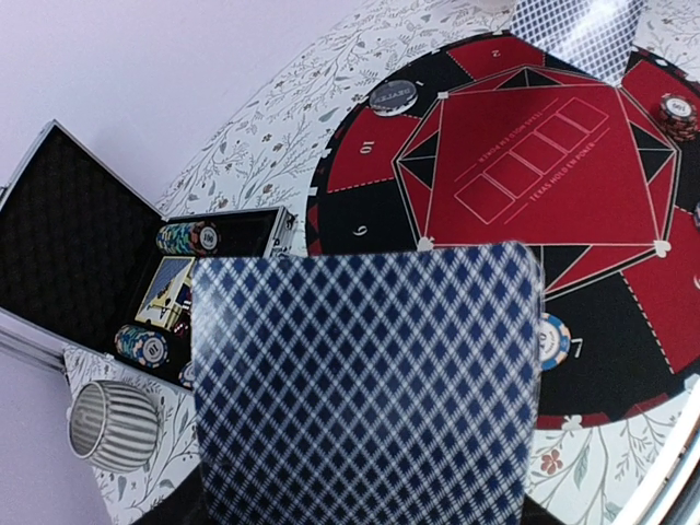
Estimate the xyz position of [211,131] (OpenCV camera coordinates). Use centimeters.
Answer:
(-23.4, -21.8, 59.2)

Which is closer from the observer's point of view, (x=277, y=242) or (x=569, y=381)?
(x=569, y=381)

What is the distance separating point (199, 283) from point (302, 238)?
0.318 metres

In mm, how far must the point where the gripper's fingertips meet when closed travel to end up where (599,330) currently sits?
219

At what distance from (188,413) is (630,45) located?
45.3 centimetres

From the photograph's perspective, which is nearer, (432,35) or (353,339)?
(353,339)

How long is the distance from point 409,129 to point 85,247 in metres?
0.394

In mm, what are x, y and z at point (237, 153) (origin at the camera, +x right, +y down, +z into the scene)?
(-163, -155, 527)

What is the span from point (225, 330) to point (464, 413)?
43 mm

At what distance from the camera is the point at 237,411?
0.061m

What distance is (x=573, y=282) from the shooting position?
0.245 m

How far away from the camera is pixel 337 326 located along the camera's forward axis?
6.1 centimetres

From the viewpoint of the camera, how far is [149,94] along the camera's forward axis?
488 mm

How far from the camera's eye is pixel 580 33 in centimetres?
13.2

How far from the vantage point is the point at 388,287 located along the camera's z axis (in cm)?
6.1

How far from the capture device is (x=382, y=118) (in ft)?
1.387

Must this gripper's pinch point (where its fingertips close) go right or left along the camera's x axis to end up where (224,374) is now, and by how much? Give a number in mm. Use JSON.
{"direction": "left", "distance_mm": 22}

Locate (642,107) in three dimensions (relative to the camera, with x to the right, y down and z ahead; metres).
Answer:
(0.304, -0.154, 0.279)

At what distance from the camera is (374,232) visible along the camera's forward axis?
1.135 feet

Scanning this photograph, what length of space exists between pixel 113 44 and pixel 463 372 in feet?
1.987

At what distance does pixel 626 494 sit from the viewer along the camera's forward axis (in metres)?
0.160

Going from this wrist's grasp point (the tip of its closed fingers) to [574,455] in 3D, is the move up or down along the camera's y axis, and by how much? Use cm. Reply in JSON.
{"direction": "down", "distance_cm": 7.8}

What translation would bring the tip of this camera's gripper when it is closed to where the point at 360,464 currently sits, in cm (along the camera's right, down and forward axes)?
(0.2, -1.6, -3.6)

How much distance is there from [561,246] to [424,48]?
1.185ft

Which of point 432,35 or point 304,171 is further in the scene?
point 432,35

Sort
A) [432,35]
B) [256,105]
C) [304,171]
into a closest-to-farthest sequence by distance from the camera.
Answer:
[304,171]
[432,35]
[256,105]

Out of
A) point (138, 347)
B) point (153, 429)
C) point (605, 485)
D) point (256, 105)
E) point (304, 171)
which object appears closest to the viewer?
point (605, 485)
